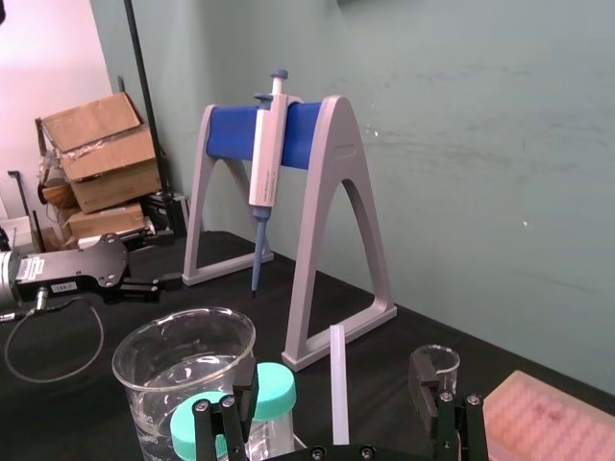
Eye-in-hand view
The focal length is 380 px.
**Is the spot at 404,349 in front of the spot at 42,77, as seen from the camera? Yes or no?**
yes

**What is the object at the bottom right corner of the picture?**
A pinkish box with a bumpy top

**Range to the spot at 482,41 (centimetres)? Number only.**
58.7

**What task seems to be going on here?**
A robot seems to be handling lab equipment on a dark tabletop.

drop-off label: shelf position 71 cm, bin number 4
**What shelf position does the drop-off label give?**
The label gives a shelf position of 71 cm.

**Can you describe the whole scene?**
A black-covered table holds lab items, including a glass beaker, turquoise-capped containers and a pipette hanging on a grey and blue stand. Part of a robot arm reaches in from the left, and dark gripper fingers show at the bottom. A pale green wall runs along the right, with cardboard boxes piled in the background.

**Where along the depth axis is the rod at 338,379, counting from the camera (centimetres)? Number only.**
16.7

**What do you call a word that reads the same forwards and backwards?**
It is called a palindrome.

